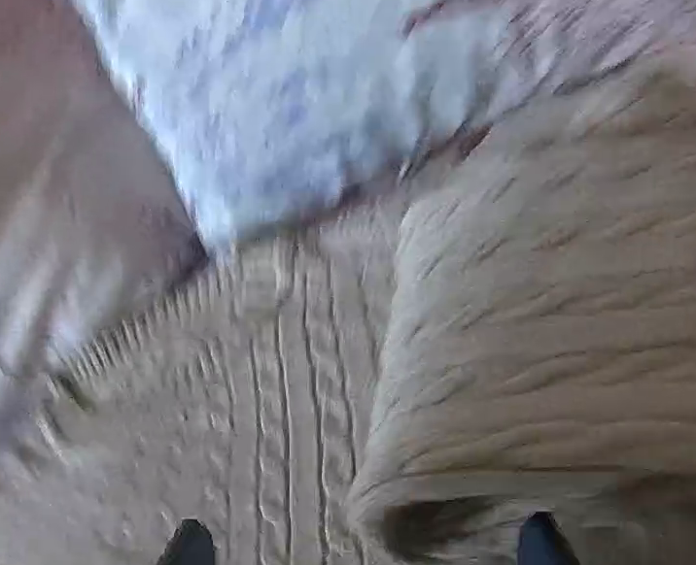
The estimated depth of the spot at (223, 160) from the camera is 0.265 meters.
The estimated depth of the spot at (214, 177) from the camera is 0.273 meters.
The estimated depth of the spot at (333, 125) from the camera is 0.241 meters.
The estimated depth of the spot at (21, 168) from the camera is 0.293 meters.
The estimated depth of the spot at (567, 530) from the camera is 0.130 meters.
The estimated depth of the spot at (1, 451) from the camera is 0.392 meters.
